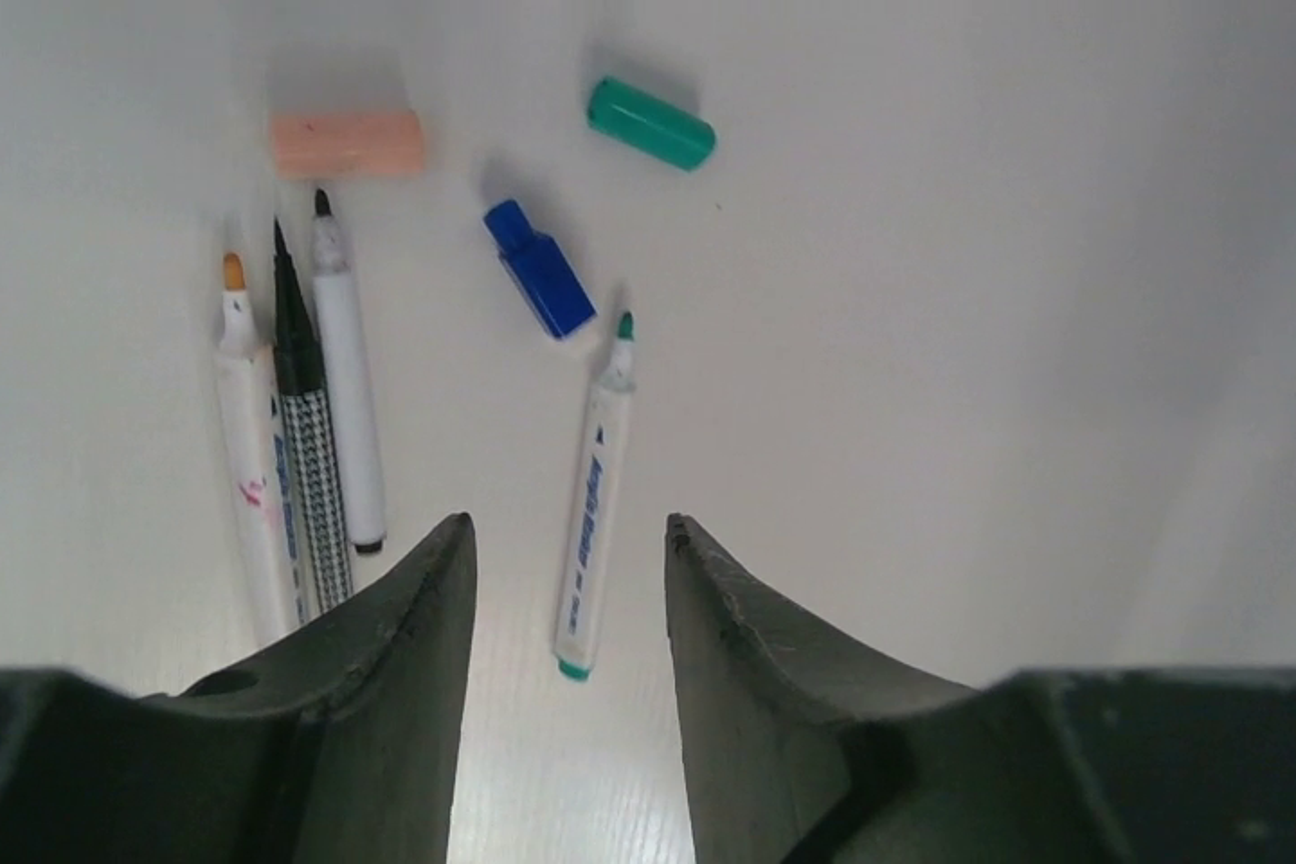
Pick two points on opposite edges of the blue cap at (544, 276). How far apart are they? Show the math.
Actual size: about 3.4 cm
Endpoints: (499, 204), (577, 329)
Apparent size = sqrt((577 - 499)^2 + (329 - 204)^2) = 147 px
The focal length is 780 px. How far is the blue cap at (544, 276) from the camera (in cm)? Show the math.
Depth = focal length * actual size / apparent size = 780 * 3.4 / 147 = 18.0 cm
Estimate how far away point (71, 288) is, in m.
0.155
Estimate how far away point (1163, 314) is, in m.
0.291
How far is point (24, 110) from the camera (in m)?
0.142
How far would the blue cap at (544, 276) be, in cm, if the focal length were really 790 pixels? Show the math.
Depth = focal length * actual size / apparent size = 790 * 3.4 / 147 = 18.3 cm
